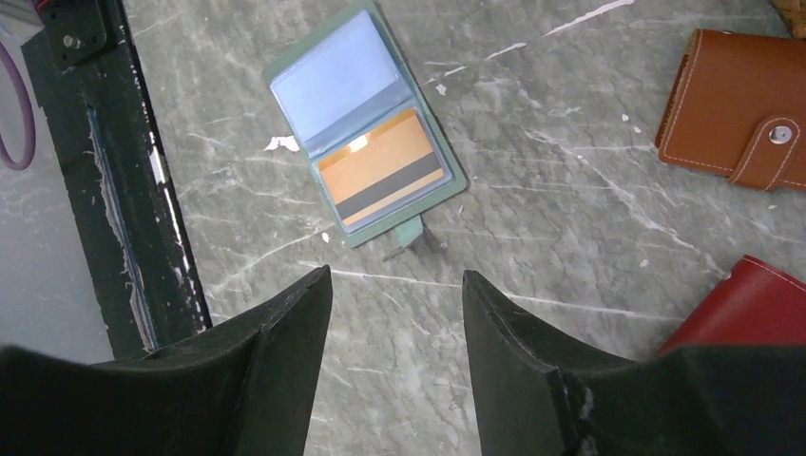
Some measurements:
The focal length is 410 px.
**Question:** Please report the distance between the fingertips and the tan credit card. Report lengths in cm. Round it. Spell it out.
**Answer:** sixteen centimetres

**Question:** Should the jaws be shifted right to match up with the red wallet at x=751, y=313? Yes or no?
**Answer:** yes

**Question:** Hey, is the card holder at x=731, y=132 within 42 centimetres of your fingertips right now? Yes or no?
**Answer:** yes

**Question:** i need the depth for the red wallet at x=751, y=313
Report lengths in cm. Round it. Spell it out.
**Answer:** twenty-three centimetres

